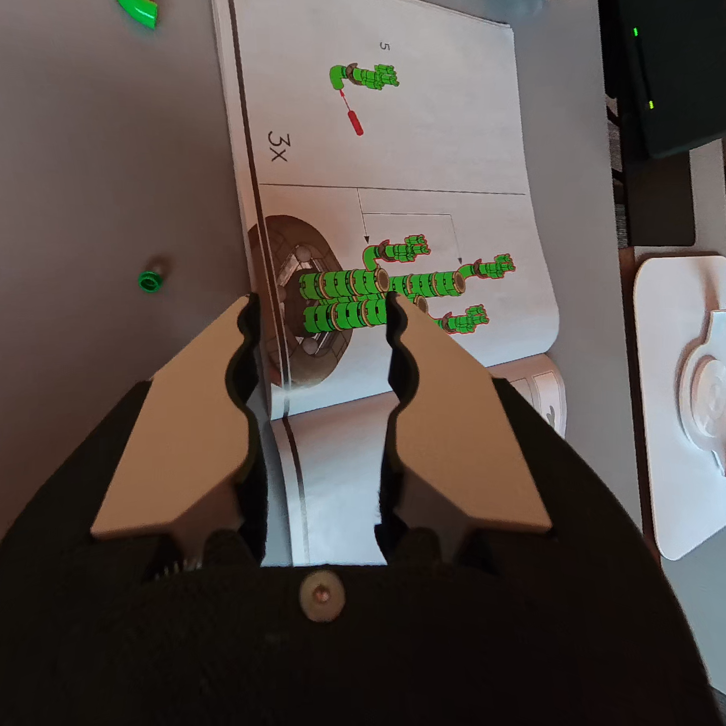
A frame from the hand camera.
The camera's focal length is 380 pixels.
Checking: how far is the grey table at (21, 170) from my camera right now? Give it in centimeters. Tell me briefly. Approximately 11.0 centimeters.
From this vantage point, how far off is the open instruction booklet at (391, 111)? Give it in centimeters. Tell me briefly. Roughly 18.1 centimeters from the viewpoint.
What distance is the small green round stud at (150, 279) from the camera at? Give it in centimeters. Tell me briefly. Somewhere near 13.1 centimeters.
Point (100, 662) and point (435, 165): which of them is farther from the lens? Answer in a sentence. It's point (435, 165).
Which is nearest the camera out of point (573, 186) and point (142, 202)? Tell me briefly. Looks like point (142, 202).
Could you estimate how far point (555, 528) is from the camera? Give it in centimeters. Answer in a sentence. It's 6.7 centimeters away.
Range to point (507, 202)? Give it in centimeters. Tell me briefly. Approximately 22.4 centimeters.
